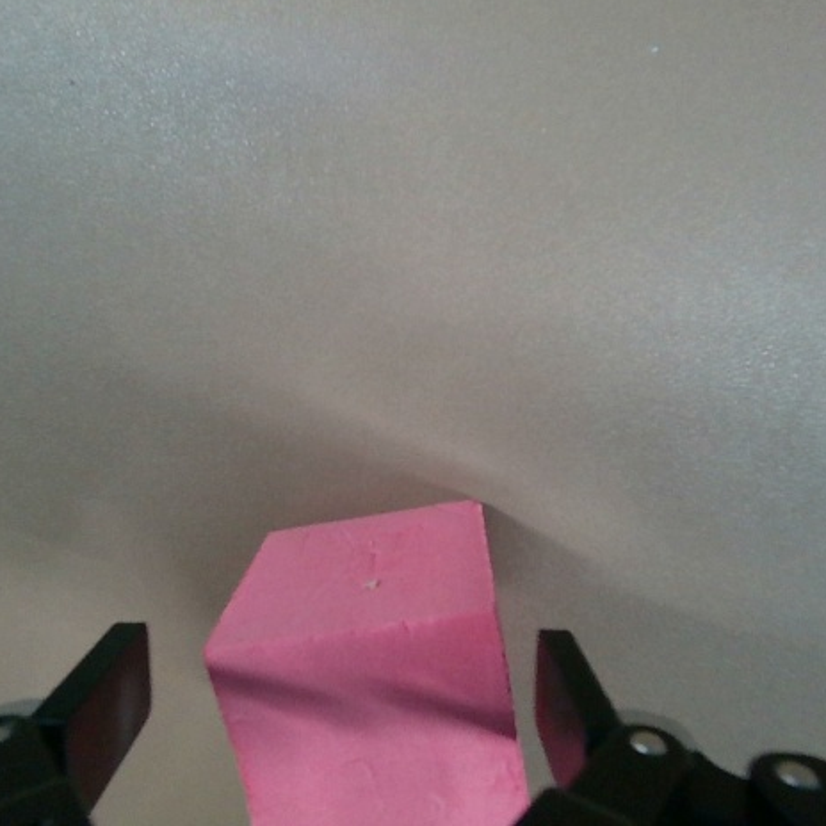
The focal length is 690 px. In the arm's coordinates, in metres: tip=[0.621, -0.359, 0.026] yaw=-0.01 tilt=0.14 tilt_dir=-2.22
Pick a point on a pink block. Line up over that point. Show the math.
Pink block: at (355, 652)
Where the gripper would land: (343, 667)
Gap right in the image: about 0.007 m
Gap up in the image: about 0.020 m
Image right, in the arm's axes = (cos(yaw), sin(yaw)) = (cos(-0.01), sin(-0.01)) = (1.000, -0.010)
Image up, in the arm's axes = (-sin(yaw), cos(yaw)) = (0.010, 1.000)
Move = gap right * image right + gap up * image up = 0.007 * (1.000, -0.010) + 0.020 * (0.010, 1.000) = (0.007, 0.020) m
Target = tip + move = (0.621, -0.359) + (0.007, 0.020) = (0.628, -0.339) m
Length of the move = sqrt(0.007^2 + 0.020^2) = 0.021 m
Lined up to begin with (within 0.02 m)? 0.021 >= 0.02, so no
